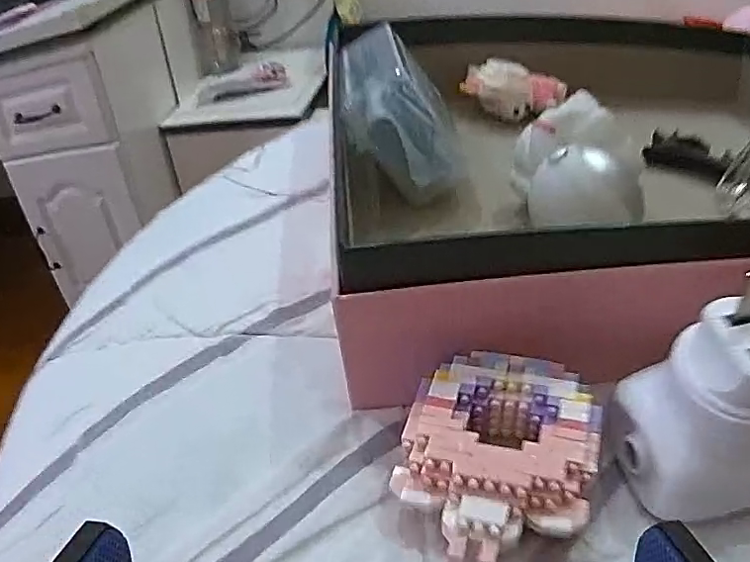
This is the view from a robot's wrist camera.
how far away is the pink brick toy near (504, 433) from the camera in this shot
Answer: 6.1in
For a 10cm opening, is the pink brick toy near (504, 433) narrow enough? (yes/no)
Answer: yes
